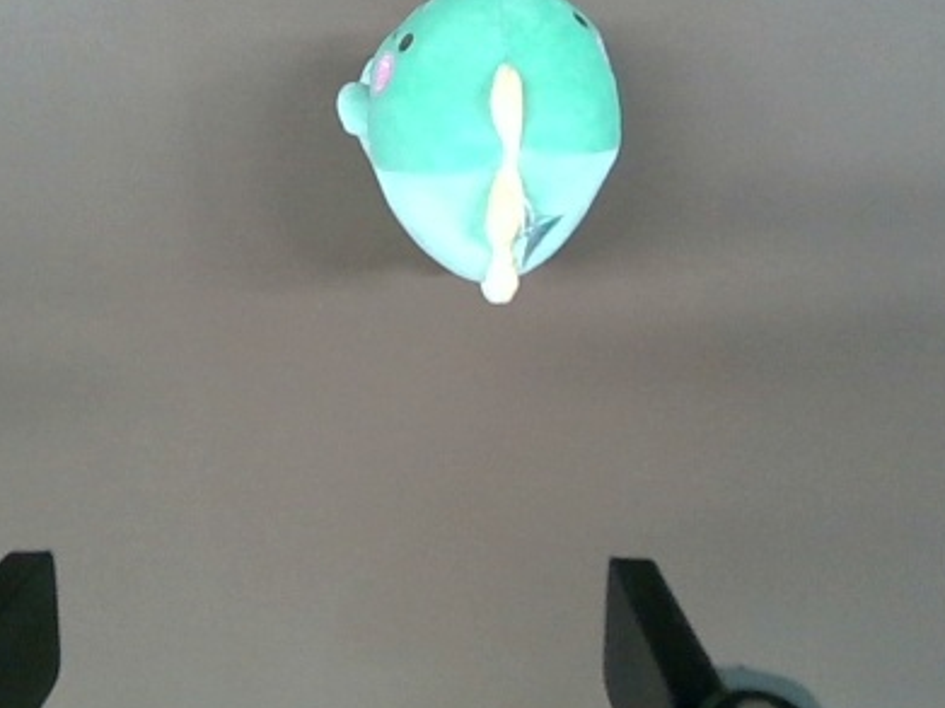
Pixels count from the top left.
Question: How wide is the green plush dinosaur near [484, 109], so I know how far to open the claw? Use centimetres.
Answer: 10.4 centimetres

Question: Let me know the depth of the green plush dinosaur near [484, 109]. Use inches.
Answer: 13.6 inches

